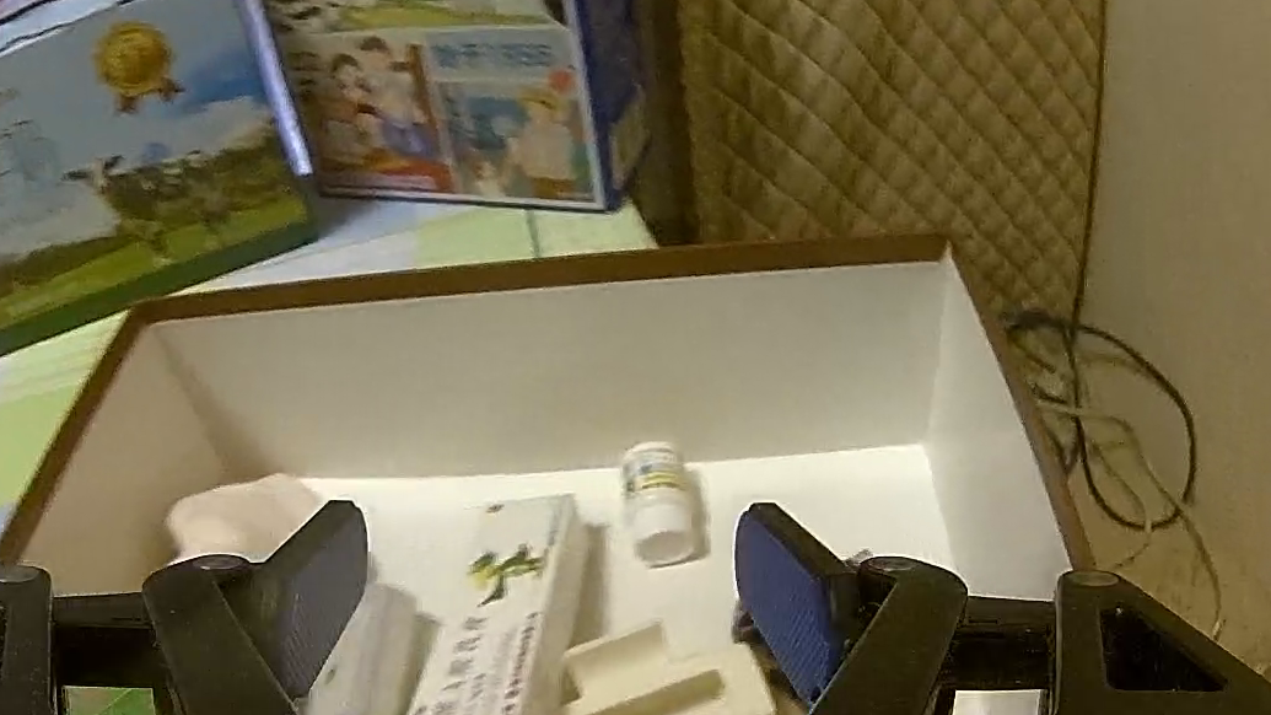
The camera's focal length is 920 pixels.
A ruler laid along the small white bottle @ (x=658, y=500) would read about 5.3 cm.
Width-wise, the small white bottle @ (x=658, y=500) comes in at 3.0 cm.
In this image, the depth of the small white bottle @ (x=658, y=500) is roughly 36.5 cm.
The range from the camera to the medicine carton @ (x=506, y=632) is 30.3 cm.
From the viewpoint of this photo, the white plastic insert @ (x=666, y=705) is 29.7 cm away.
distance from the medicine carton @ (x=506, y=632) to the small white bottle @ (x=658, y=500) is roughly 9.2 cm
